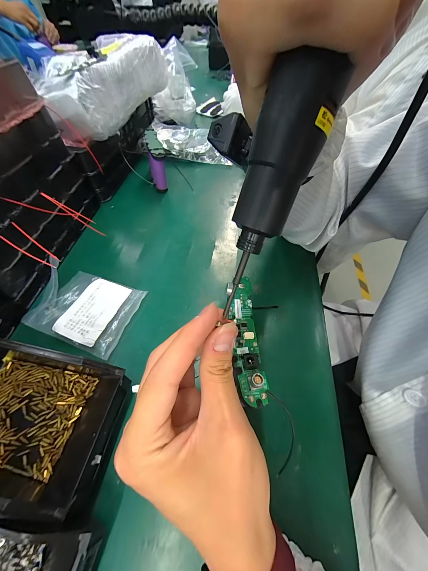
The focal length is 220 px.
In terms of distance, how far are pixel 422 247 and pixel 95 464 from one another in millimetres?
355

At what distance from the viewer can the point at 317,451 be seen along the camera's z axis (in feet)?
0.729

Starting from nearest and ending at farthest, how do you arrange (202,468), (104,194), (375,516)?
(202,468) → (375,516) → (104,194)

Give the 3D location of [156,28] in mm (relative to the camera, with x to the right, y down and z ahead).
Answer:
(-260, -1155, 992)

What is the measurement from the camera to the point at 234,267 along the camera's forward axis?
1.124ft

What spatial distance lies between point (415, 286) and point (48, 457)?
0.394 metres

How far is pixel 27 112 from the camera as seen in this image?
0.268 m

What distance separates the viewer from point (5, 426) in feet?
0.720

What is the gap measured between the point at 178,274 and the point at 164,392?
0.783 ft

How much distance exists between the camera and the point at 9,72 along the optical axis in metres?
0.257

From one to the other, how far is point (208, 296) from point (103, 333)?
5.66 inches

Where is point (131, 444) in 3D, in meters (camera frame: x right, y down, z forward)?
(-0.041, 0.079, 0.109)

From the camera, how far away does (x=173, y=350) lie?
0.117 m

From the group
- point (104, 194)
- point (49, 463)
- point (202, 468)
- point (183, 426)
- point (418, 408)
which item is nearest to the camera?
point (202, 468)

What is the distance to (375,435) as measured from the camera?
29.3 centimetres

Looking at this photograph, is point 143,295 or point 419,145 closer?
point 419,145

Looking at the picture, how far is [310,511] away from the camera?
191 mm

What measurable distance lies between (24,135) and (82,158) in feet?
0.351

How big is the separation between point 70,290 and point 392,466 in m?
0.479

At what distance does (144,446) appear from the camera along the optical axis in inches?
4.24

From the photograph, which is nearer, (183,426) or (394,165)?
(183,426)

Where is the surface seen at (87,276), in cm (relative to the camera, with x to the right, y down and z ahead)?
(-18.6, -1.4, 32.4)

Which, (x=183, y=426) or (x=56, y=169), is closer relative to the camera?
(x=183, y=426)
